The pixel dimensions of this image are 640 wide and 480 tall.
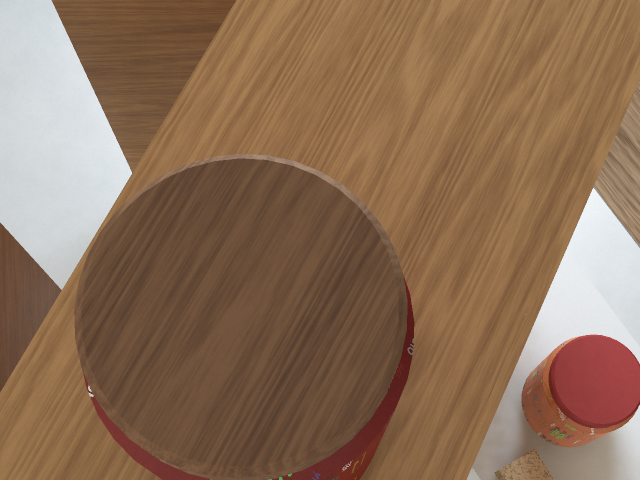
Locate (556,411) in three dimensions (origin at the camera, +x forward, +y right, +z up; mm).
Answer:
(843, 204, -148)

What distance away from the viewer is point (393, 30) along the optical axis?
38.9 cm

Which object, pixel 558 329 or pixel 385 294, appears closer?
pixel 385 294

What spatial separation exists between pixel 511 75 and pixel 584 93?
0.029 metres

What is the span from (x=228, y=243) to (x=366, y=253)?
0.098 ft

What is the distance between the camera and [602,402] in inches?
32.57

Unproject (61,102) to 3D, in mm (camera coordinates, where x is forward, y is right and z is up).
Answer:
(1055, -279, 149)

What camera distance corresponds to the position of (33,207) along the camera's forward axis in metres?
1.015

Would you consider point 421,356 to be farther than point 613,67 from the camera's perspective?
No

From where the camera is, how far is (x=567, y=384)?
0.832 metres

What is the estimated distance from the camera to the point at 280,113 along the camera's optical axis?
0.377 metres

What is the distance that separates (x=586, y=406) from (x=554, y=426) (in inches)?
2.16

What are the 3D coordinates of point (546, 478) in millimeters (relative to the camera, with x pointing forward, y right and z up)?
(901, 209, -220)

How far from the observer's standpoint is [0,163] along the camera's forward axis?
3.384 feet

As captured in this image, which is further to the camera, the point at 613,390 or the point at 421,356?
the point at 613,390

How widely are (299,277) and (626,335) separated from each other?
2.710 ft

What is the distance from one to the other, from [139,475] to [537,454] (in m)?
0.644

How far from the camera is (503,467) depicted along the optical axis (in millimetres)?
905

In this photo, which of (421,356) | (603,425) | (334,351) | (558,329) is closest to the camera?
(334,351)

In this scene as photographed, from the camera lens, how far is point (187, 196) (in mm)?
215

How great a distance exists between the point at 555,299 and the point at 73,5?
0.555 metres

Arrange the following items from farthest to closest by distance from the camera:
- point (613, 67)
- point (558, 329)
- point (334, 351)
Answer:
point (558, 329) > point (613, 67) > point (334, 351)

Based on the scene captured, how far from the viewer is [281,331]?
20.6 centimetres
